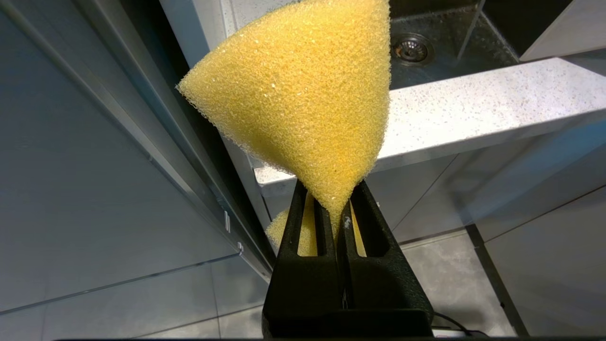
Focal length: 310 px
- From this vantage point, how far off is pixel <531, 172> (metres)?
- 0.593m
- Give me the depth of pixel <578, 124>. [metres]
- 0.433m
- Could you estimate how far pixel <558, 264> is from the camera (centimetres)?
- 69.7cm
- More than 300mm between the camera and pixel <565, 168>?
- Yes
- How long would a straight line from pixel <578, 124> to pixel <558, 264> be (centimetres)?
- 42.8cm
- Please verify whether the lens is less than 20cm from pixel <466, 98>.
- No
